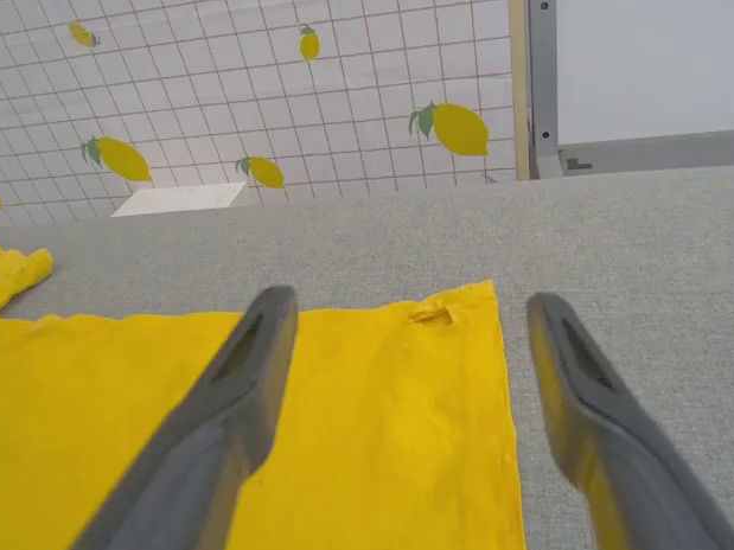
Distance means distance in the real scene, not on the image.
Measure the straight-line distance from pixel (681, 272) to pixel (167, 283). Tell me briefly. The estimated distance from pixel (167, 283) to pixel (681, 272) is 29.7 centimeters.
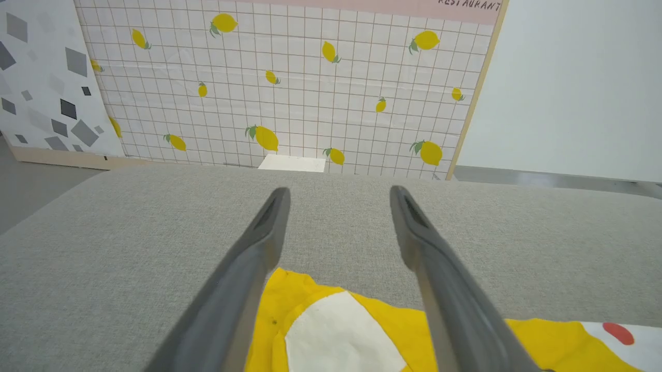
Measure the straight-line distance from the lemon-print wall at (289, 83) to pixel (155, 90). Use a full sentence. The estimated distance from pixel (155, 90) to the lemon-print wall at (289, 83) is 46.3 centimeters.
